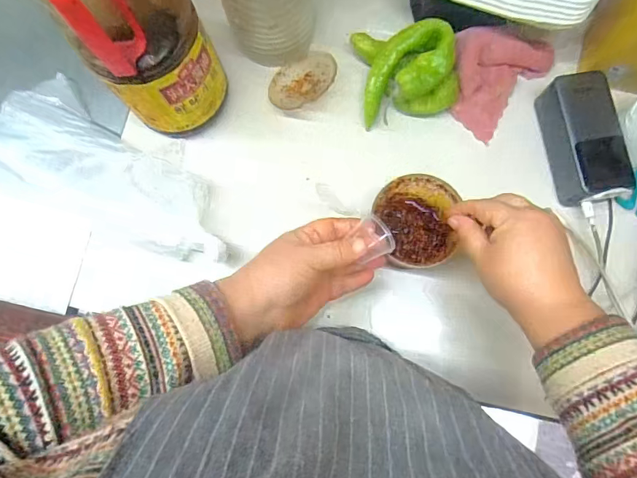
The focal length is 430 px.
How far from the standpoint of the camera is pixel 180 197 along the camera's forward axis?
1.388ft

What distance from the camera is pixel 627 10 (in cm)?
40.6

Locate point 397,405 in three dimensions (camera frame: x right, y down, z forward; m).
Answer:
(0.044, 0.093, 0.237)

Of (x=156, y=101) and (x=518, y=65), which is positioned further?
(x=518, y=65)

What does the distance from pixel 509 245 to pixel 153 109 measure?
0.35 metres

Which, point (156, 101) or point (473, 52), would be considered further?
point (473, 52)

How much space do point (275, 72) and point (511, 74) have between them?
0.885 feet

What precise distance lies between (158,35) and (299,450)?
0.33m

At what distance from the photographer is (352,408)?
23.0 cm

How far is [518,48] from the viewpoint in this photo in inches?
18.46

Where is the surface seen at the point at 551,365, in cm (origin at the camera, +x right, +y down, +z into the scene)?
(15.8, 8.6, 28.9)

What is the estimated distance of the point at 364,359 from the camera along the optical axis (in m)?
0.28

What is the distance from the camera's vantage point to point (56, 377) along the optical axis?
24.4cm

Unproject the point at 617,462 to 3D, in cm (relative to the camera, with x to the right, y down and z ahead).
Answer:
(17.8, 13.3, 25.3)

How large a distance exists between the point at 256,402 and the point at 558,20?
0.43 meters

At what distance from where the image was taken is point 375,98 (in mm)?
466

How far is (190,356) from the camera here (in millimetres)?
285

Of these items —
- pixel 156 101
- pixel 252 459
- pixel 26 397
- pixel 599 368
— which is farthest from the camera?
pixel 156 101

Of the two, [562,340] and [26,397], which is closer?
[26,397]

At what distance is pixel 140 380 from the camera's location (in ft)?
0.88

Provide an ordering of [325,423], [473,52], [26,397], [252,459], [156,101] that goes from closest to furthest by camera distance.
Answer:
[252,459], [325,423], [26,397], [156,101], [473,52]

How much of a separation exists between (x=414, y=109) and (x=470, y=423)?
345mm

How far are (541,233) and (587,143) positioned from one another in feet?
0.59
